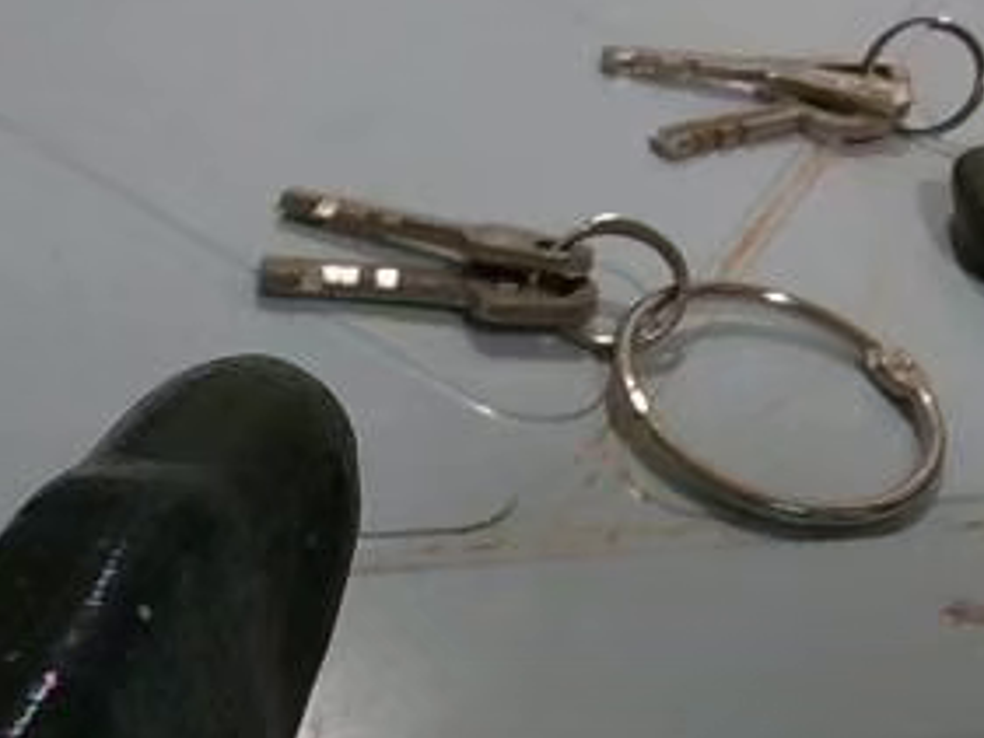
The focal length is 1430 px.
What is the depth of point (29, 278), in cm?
16.6
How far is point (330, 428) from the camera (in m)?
0.10
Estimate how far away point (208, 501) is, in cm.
7.6
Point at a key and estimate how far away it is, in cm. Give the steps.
Location: (520, 306)
Endpoints: (259, 280), (594, 306)
Apparent size = √((594 − 259)² + (306 − 280)²) = 336 px
Physical size ≈ 4.1 cm
Depth = focal length × physical size / apparent size = 1430 × 4.1 / 336 = 17.4 cm
